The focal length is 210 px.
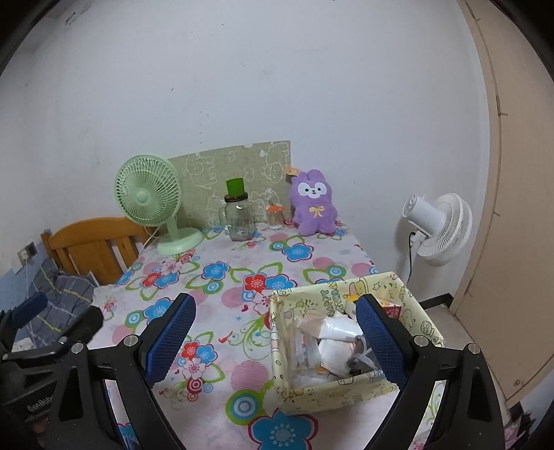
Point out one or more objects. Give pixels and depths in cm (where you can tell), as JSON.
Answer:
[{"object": "flowered cloth", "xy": [242, 277], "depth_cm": 49.0}, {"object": "purple plush rabbit", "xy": [313, 204], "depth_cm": 63.4}, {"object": "green desk fan", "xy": [149, 197], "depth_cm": 49.6}, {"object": "glass jar", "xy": [239, 218]}, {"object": "pale yellow printed fabric box", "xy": [421, 319], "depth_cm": 20.9}]

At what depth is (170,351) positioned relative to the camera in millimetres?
77

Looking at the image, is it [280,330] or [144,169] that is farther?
[144,169]

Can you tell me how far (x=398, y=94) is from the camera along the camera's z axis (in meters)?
0.572

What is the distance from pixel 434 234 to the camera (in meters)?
0.614

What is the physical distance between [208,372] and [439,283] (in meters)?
1.342

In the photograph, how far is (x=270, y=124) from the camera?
639 millimetres

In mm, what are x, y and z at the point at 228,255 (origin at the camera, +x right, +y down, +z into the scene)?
(-131, 52, 589)

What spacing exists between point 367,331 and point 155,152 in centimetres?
82.3

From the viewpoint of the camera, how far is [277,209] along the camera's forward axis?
2.159 ft

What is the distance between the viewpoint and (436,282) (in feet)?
3.298

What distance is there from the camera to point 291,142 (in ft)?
2.190

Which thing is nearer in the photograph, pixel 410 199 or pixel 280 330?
pixel 280 330

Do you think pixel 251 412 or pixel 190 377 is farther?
pixel 190 377

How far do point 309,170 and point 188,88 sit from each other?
527 millimetres

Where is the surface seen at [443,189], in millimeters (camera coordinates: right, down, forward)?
(768, -220, 734)

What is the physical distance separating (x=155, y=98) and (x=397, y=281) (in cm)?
88.1

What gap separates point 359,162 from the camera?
0.698 meters
